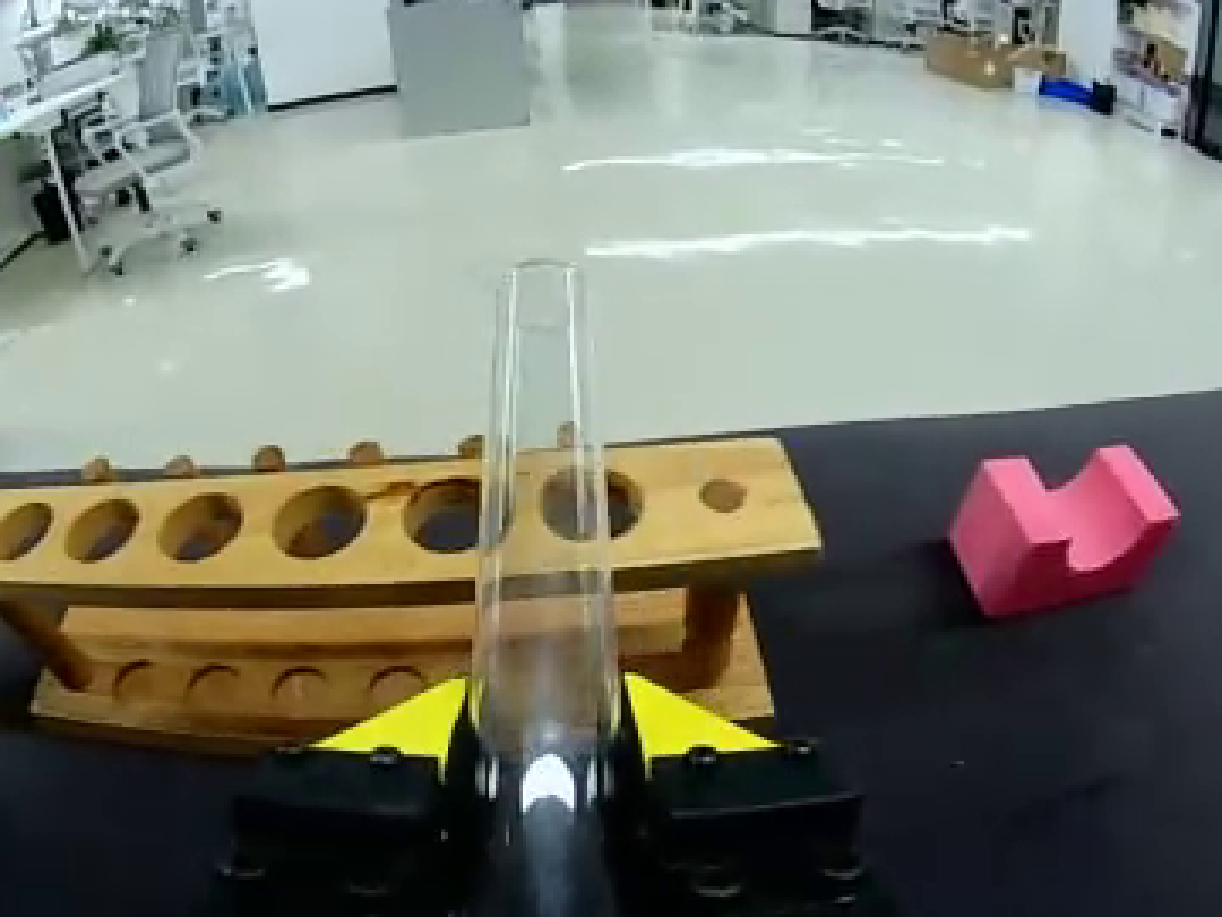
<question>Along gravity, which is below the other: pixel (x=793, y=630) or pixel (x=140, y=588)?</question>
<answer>pixel (x=793, y=630)</answer>
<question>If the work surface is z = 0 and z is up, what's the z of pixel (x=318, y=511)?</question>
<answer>~7.6 cm</answer>
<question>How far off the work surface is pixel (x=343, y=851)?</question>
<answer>~11.0 cm</answer>
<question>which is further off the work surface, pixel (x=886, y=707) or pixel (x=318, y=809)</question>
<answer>pixel (x=318, y=809)</answer>
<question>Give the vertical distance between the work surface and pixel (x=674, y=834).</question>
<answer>~11.1 cm</answer>
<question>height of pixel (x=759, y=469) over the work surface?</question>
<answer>~8.2 cm</answer>
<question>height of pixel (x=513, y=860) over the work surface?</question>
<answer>~9.3 cm</answer>
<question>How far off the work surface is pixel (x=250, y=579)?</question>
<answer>~7.9 cm</answer>
